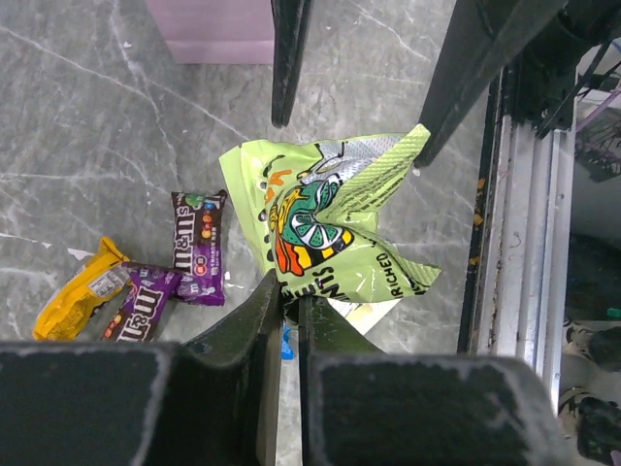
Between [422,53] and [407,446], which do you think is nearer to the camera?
[407,446]

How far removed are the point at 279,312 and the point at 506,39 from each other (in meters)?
0.104

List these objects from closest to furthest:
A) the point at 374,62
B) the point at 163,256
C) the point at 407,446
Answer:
the point at 407,446
the point at 163,256
the point at 374,62

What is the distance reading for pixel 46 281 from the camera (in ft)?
1.314

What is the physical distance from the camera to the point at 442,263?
16.44 inches

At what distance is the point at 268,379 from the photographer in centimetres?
9.6

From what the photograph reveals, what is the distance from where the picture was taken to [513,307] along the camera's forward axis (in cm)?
40.9

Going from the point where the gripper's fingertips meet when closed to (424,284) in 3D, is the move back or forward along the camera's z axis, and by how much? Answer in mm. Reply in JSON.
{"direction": "back", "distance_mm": 42}

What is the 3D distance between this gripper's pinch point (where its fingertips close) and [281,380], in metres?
0.272

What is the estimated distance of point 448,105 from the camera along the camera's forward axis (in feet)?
0.399

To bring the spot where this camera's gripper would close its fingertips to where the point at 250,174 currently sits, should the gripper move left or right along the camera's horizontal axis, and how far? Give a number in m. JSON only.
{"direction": "left", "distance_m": 0.024}

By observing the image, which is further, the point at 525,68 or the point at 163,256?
the point at 525,68

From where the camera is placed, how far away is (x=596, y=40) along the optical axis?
38.8 cm

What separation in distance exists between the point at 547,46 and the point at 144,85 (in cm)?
47.3

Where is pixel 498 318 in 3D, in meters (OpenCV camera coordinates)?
(0.204, 0.090, 0.407)

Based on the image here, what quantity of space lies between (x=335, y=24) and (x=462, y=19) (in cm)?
40.4

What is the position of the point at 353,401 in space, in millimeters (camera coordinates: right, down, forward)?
(4, 14, 31)

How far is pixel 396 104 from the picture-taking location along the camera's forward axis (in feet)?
1.501

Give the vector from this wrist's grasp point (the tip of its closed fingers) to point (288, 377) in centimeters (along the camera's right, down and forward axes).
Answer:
(-2.3, 12.6, 23.8)

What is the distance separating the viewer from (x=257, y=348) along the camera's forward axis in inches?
3.12

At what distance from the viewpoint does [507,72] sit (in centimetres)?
46.3

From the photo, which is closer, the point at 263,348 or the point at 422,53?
the point at 263,348

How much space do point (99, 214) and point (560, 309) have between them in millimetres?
516

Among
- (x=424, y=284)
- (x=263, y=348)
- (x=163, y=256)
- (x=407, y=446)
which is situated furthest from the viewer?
(x=163, y=256)

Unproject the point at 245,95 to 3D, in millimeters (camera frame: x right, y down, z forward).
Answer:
(-76, -168, 454)

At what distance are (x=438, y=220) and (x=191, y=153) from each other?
29.1cm

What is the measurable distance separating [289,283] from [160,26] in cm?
40.2
